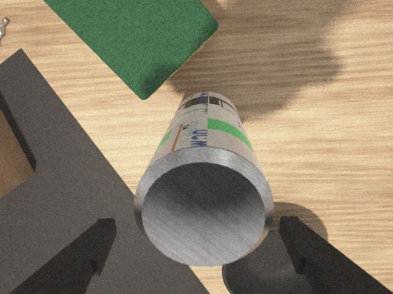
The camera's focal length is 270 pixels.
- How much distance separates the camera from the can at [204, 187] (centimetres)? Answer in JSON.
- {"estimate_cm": 9}
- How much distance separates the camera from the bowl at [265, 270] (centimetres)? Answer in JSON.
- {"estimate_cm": 27}
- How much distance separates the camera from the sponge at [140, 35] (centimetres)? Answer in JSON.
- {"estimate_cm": 17}
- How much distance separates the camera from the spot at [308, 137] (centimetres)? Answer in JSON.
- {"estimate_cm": 22}
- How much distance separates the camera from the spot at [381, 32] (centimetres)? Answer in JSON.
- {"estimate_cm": 19}
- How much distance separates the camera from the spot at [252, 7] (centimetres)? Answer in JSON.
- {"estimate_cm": 19}
